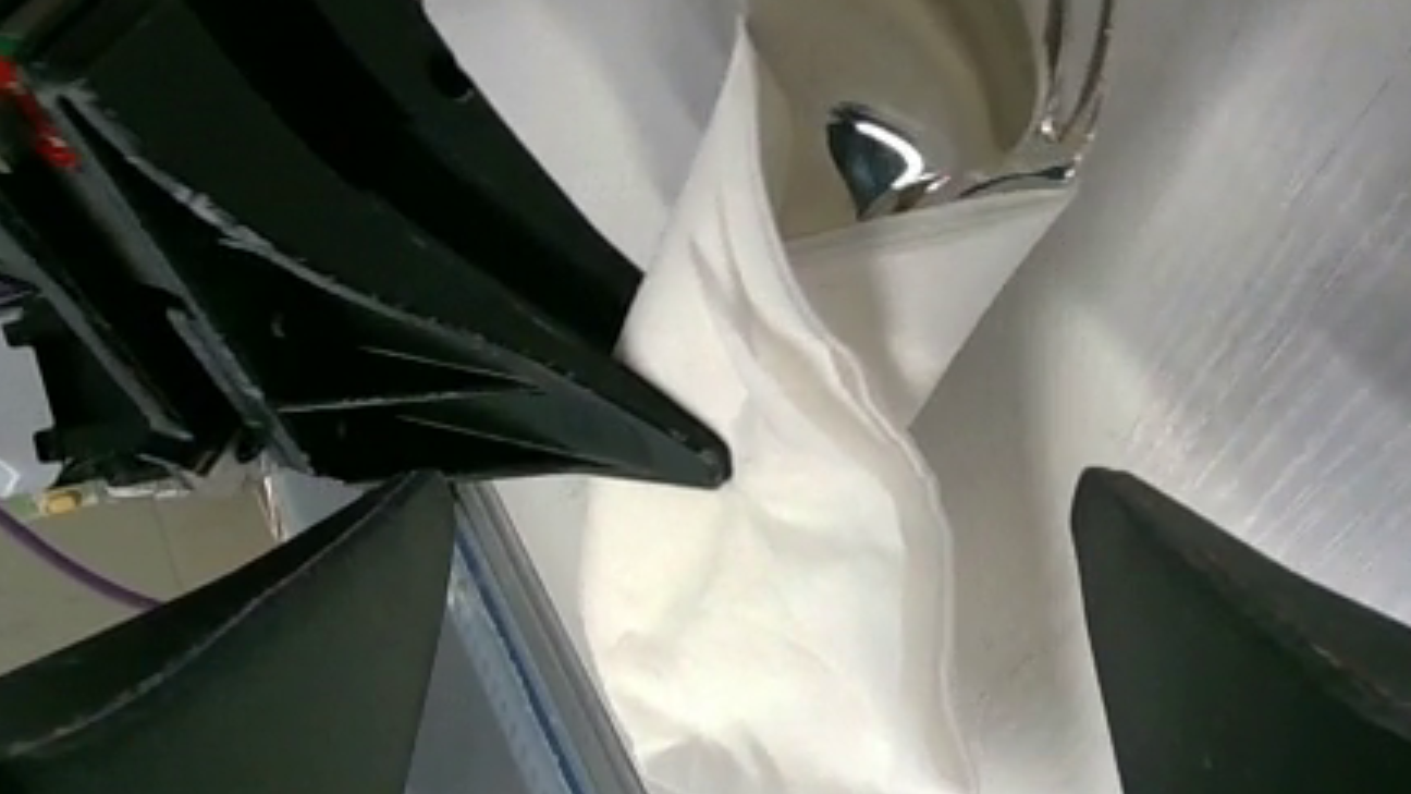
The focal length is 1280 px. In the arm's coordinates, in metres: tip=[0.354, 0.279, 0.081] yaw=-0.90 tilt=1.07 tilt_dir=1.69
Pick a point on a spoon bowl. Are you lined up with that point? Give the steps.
Spoon bowl: pixel (863, 34)
Going straight down, the gripper lands at: (1153, 375)
Error right in the image ~ -0.038 m
Error up in the image ~ 0.045 m
Image right, in the arm's axes = (cos(yaw), sin(yaw)) = (cos(-0.90), sin(-0.90)) = (0.622, -0.783)
Image up, in the arm's axes = (-sin(yaw), cos(yaw)) = (0.783, 0.622)
Move = error right * image right + error up * image up = -0.038 * (0.622, -0.783) + 0.045 * (0.783, 0.622) = (0.012, 0.058) m
Goal = tip + move = (0.354, 0.279) + (0.012, 0.058) = (0.366, 0.337) m
Distance to move = sqrt(0.012**2 + 0.058**2) = 0.059 m
Lined up (within 0.02 m)? 0.059 >= 0.02, so no
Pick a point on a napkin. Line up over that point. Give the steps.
Napkin: pixel (818, 534)
Going straight down, the gripper lands at: (1153, 375)
Error right in the image ~ -0.042 m
Error up in the image ~ -0.038 m
Image right, in the arm's axes = (cos(yaw), sin(yaw)) = (cos(-0.90), sin(-0.90)) = (0.622, -0.783)
Image up, in the arm's axes = (-sin(yaw), cos(yaw)) = (0.783, 0.622)
Move = error right * image right + error up * image up = -0.042 * (0.622, -0.783) + (-0.038) * (0.783, 0.622) = (-0.056, 0.009) m
Goal = tip + move = (0.354, 0.279) + (-0.056, 0.009) = (0.298, 0.288) m
Distance to move = sqrt((-0.056)**2 + 0.009**2) = 0.057 m
Lined up already (within 0.02 m)? 0.057 >= 0.02, so no
